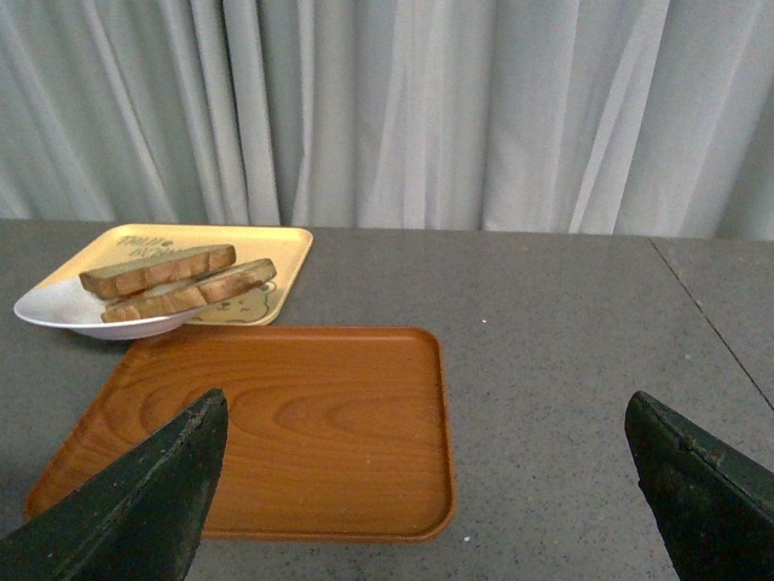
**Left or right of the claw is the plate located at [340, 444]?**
left

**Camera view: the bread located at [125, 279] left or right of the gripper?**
left

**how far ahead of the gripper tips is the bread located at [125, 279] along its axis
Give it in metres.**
0.316 metres

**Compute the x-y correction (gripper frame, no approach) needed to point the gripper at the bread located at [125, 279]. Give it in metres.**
left 0.252 metres; down 0.139 metres

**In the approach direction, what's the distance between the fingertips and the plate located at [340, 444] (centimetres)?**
19.8 centimetres

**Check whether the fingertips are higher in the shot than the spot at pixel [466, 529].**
yes

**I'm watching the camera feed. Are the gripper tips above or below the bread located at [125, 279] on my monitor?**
below

